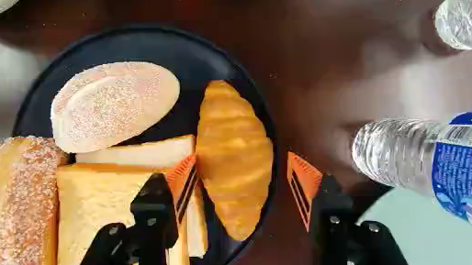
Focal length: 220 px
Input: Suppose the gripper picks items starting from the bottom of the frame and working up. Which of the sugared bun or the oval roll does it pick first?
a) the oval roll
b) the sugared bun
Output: b
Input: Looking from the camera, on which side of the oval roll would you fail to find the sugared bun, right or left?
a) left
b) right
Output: b
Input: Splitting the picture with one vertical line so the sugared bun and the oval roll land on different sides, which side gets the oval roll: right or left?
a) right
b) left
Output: a
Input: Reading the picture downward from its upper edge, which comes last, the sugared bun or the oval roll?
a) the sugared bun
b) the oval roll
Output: a
